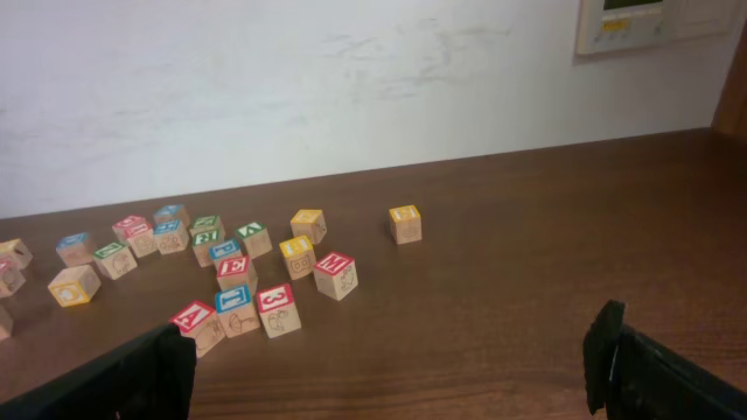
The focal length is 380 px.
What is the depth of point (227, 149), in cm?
60.4
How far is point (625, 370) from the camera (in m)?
0.083
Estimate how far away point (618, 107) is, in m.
0.600
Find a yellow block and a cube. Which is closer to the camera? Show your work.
Yellow block: at (294, 246), depth ≈ 40.0 cm
Cube: at (235, 305), depth ≈ 33.0 cm
Comparison: 33.0 < 40.0
Closer to the camera: cube
